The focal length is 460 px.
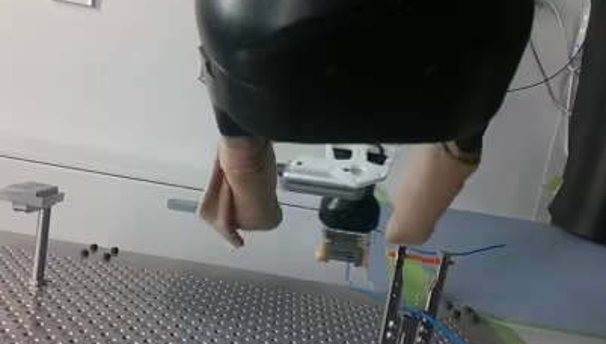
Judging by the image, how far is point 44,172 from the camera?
3.545ft

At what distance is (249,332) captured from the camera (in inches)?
19.24

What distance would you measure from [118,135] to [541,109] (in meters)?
1.234

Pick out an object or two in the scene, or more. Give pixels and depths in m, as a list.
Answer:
- post (395, 301): 0.275 m

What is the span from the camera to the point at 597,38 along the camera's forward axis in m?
1.222

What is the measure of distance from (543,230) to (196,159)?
37.89 inches

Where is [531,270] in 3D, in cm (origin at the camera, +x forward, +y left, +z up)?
(90.1, -45.5, -19.7)

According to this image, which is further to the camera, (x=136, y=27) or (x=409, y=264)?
(x=136, y=27)

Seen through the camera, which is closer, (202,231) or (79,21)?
(202,231)

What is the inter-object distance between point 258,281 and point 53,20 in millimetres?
1066

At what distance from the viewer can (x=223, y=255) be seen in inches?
43.15

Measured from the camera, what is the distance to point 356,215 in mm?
524

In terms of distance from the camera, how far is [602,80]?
3.844 ft

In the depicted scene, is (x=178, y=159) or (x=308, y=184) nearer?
(x=308, y=184)

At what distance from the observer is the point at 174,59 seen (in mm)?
1336

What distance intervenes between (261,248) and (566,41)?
41.55 inches

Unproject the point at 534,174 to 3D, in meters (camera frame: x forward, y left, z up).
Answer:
(1.350, -0.686, -0.007)

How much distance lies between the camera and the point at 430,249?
0.935m
